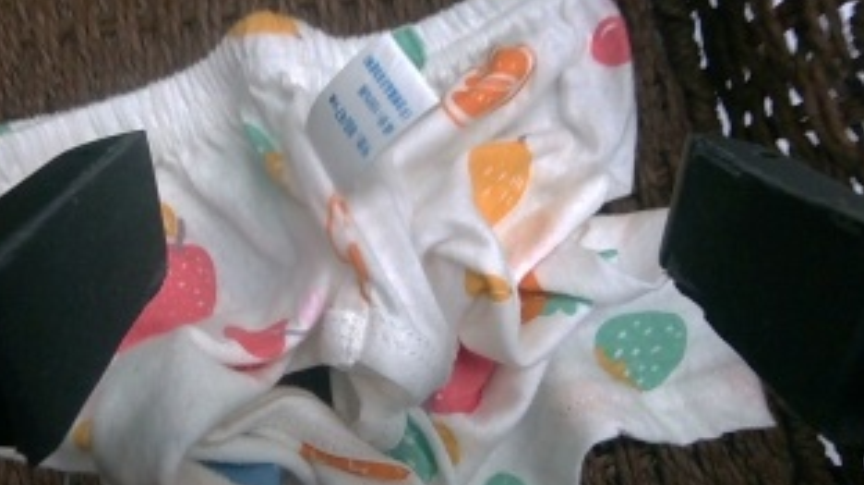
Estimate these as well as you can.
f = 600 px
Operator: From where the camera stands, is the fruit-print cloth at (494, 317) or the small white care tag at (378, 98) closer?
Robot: That's the small white care tag.
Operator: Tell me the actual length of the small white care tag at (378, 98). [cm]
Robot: Somewhere around 2.6cm.
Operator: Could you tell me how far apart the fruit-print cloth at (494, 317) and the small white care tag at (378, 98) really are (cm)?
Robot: The distance is about 5.9cm.
